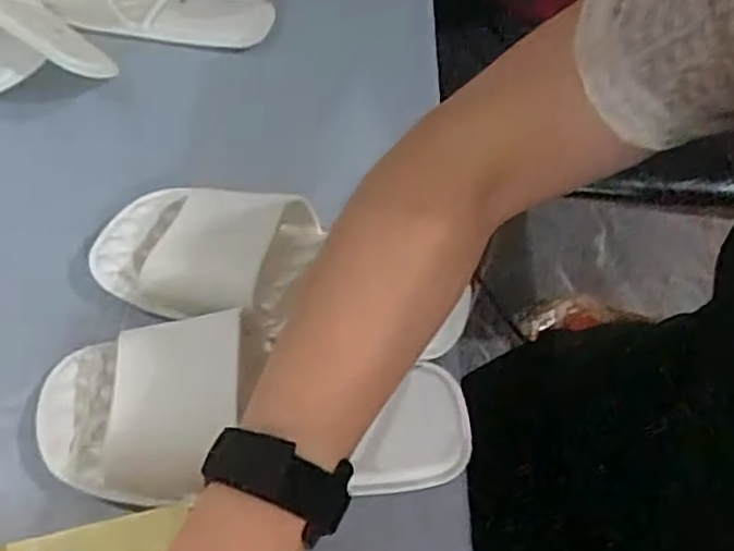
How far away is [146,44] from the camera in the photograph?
2.095ft

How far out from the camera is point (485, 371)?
621 mm

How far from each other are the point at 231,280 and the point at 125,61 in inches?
10.61

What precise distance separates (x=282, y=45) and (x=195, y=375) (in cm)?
35.5

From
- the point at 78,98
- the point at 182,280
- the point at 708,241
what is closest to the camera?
the point at 182,280

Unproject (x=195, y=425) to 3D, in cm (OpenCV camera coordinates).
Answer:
(-8.9, 7.8, 39.8)

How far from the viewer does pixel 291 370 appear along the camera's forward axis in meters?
0.316

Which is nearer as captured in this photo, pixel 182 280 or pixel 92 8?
pixel 182 280

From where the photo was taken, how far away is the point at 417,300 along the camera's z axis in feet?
1.090

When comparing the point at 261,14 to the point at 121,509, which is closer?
the point at 121,509

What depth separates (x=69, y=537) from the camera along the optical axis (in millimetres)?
377

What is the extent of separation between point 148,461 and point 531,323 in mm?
488

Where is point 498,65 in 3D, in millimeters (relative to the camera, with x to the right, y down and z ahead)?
(57, -91, 334)

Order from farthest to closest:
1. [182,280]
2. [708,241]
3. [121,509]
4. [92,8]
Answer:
[708,241], [92,8], [182,280], [121,509]

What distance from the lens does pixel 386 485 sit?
405mm

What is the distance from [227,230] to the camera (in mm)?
442

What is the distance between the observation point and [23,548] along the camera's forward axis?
1.228 feet

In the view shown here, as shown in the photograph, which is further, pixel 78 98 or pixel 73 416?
pixel 78 98

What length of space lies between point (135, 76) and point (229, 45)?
8.0cm

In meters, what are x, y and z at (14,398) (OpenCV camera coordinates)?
(-0.198, 0.069, 0.430)

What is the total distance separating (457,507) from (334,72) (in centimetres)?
45.3

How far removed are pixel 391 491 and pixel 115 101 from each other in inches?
15.39

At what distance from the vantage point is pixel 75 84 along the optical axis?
57.7 centimetres
